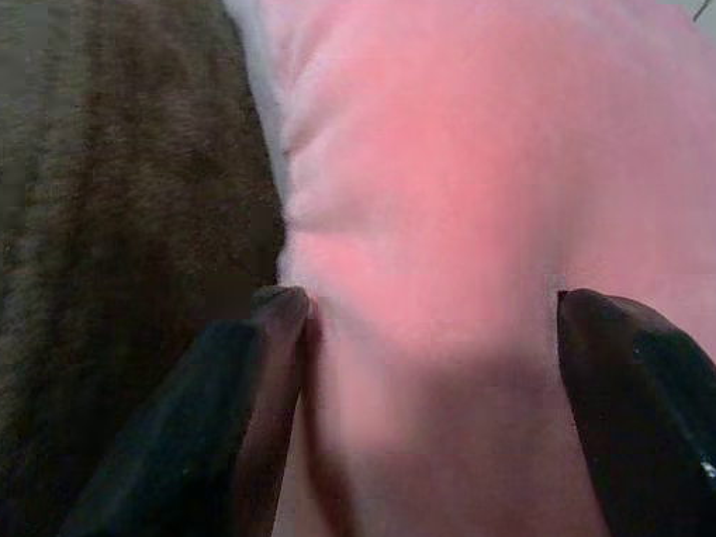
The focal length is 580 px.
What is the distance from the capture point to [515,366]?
0.299ft

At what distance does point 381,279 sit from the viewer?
9.7 cm

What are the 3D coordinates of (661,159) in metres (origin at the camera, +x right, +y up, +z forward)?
(0.066, 0.024, 0.121)

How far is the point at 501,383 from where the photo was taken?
0.090 m

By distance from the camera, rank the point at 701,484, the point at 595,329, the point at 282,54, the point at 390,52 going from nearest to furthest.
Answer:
the point at 701,484 → the point at 595,329 → the point at 390,52 → the point at 282,54

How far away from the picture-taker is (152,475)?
60mm

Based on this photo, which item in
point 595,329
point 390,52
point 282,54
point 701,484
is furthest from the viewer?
point 282,54

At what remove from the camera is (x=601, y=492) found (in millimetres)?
77

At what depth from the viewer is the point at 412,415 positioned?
0.090m

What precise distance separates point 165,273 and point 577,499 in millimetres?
98

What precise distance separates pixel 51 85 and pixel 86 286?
47mm

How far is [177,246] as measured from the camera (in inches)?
5.59

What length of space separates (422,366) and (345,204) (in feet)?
0.112

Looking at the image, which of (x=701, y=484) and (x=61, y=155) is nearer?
(x=701, y=484)

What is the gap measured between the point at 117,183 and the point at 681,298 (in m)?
0.123

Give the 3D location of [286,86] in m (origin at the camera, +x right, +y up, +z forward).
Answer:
(-0.018, 0.046, 0.145)

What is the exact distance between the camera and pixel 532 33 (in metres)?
0.115

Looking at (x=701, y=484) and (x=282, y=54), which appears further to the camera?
(x=282, y=54)

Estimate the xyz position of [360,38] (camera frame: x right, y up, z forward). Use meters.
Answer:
(0.001, 0.045, 0.111)

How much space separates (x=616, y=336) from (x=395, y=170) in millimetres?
43

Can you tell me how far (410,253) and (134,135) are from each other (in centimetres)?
8.6

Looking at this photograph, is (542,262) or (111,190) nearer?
(542,262)

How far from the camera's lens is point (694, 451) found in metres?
0.060
